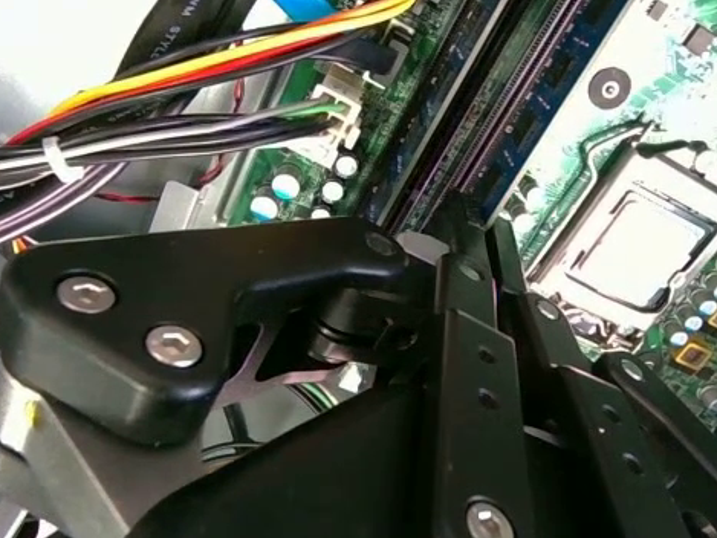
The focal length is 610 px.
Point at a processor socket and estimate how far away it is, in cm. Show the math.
Pixel: (652, 223)
Endpoints: (582, 308), (693, 173)
Size in the image = sqrt((693 - 582)^2 + (308 - 173)^2) = 175 px
Physical size ≈ 5.4 cm
Depth = focal length * physical size / size in the image = 610 * 5.4 / 175 = 18.8 cm
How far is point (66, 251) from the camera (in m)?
0.079
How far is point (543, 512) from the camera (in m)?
0.081
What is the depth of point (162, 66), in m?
0.112
